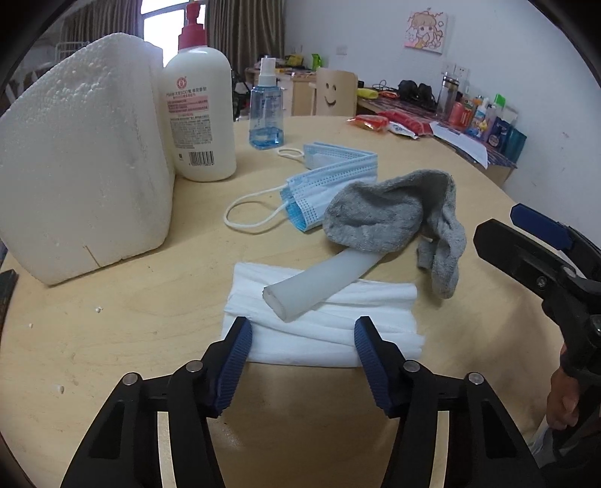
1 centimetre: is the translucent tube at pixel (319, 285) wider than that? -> Yep
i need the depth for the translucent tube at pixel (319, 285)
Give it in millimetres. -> The translucent tube at pixel (319, 285) sits about 126 millimetres away.
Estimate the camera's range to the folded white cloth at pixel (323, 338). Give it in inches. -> It's roughly 4.5 inches from the lens.
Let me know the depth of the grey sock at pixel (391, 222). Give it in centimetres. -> 15.0 centimetres from the camera.
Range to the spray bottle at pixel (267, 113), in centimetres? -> Maybe 23.7 centimetres.
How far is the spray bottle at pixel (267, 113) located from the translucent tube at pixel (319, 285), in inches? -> It's about 9.0 inches.
